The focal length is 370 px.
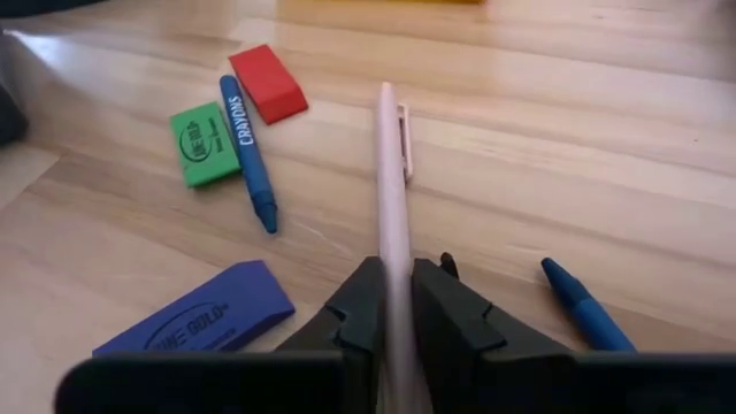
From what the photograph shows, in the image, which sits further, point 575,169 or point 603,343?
point 575,169

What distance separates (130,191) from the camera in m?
0.114

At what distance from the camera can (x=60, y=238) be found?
0.106m

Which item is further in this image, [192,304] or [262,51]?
[262,51]

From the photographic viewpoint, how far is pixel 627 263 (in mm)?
94

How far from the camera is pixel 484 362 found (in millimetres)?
58

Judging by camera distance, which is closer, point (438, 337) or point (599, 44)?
point (438, 337)

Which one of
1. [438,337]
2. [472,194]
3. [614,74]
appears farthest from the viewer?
[614,74]

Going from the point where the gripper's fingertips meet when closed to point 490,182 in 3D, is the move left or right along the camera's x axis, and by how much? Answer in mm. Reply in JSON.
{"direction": "right", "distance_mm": 27}

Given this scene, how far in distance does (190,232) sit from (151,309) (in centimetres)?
2.3

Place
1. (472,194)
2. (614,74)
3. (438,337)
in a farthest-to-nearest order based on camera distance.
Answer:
(614,74), (472,194), (438,337)

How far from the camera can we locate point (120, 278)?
0.323 ft

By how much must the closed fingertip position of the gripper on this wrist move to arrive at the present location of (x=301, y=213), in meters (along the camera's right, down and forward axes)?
(-0.029, -0.017, 0.000)

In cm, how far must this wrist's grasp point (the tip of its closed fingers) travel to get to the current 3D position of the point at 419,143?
4.2

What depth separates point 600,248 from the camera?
97 mm

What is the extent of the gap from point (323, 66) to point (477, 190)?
0.079 meters

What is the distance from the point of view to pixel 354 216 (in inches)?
4.26

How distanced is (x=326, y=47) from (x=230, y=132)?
0.182 ft

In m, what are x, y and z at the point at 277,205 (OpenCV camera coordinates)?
(-0.026, -0.001, 0.111)

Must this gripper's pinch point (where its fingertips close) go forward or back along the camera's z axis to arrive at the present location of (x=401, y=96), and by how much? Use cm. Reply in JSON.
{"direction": "forward", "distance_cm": 2.5}

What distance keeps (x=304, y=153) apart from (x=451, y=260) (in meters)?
0.058

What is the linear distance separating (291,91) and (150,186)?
0.185ft

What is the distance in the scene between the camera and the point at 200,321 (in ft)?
0.296

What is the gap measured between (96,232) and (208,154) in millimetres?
39

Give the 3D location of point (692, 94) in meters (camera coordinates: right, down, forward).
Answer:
(0.112, -0.039, 0.126)

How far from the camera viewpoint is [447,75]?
5.44 inches

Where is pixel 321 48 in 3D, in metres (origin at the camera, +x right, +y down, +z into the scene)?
(-0.017, -0.065, 0.152)
